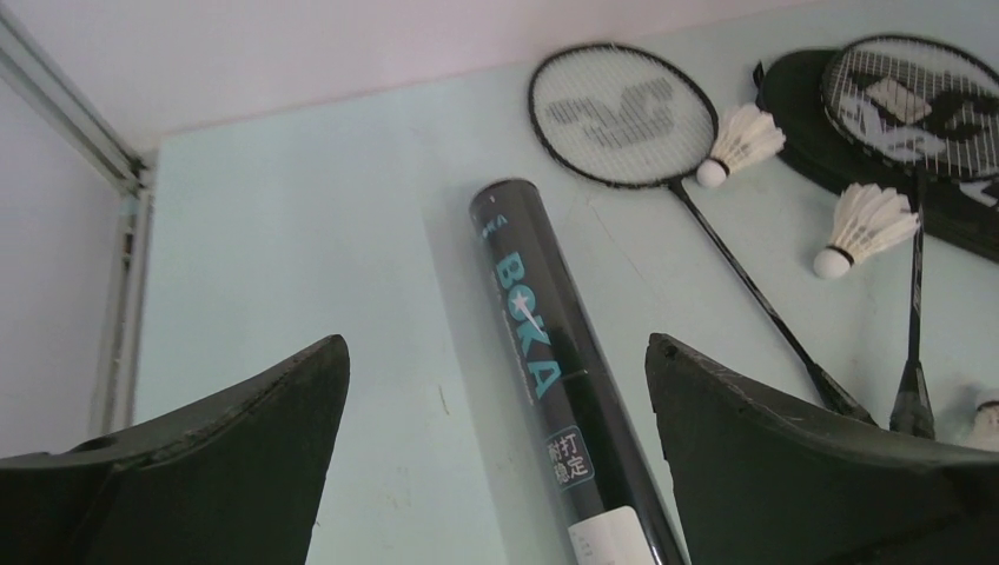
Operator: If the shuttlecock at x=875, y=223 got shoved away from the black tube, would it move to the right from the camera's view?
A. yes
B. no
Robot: A
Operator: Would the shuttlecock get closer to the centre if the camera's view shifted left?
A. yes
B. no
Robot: B
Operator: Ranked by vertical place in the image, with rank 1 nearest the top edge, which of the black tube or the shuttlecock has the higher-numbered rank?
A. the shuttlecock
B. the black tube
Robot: B
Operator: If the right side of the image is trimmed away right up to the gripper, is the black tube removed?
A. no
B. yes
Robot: B
